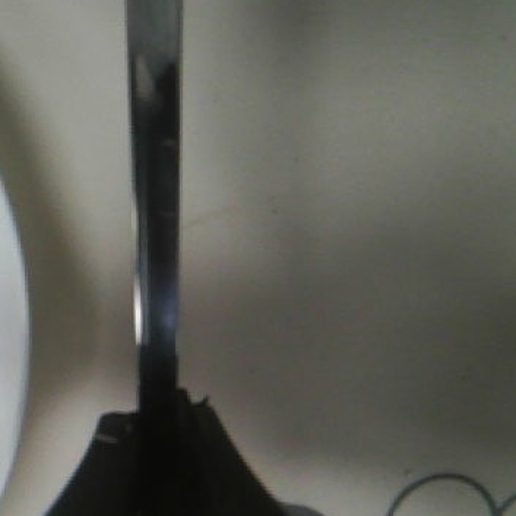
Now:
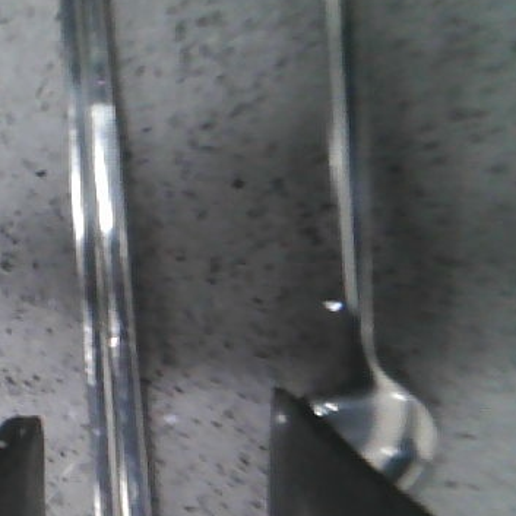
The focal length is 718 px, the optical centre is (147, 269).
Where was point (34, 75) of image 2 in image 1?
out of view
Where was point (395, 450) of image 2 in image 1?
out of view
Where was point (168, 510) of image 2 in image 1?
out of view
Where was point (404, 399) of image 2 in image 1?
out of view
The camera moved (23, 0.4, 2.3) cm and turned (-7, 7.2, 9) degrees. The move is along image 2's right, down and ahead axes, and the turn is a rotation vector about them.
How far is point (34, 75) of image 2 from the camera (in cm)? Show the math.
Same point in image 1: out of view, so can't triangulate
Estimated depth ~ 15.3 cm
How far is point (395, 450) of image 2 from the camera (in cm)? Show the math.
Same point in image 1: out of view, so can't triangulate
Estimated depth ~ 17.7 cm
